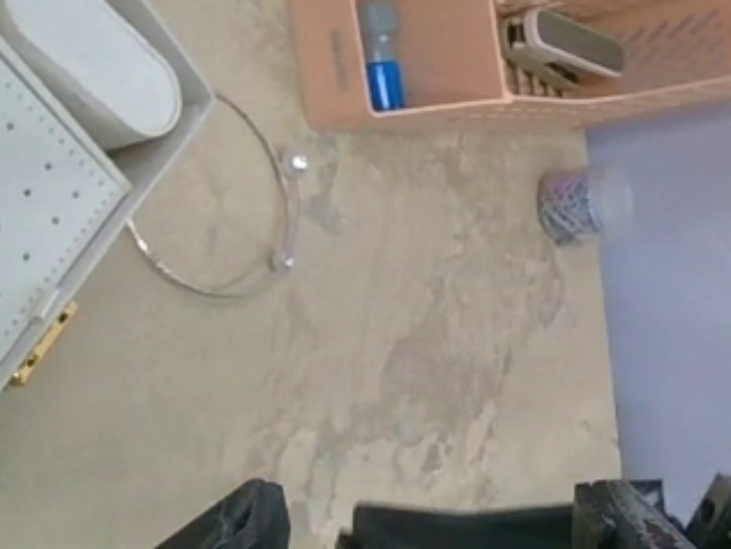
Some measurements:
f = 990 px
Prompt: Calculate the distance from the spot at (116, 8) to the spot at (303, 93). Give it in cm.
Response: 20.0

Prompt: If I drew a straight line from the spot at (24, 107) to the spot at (540, 305), how long would it be in cm?
Response: 47.8

Prompt: what depth is the spot at (116, 8) at
Give it in cm.
Response: 35.5

Prompt: Give me the range from the camera to the spot at (303, 93). Give it in cm.
Response: 54.8

Prompt: How far does the camera sit from the spot at (540, 305) in cm?
Response: 73.3

Prompt: How far is the spot at (266, 407) from me, looking through this camera in cm?
Response: 50.0

Prompt: dist the spot at (469, 494) to the spot at (543, 148) in cm?
Response: 28.3

Prompt: Could you estimate how far the spot at (24, 107) is from the camera in cm?
Response: 32.4

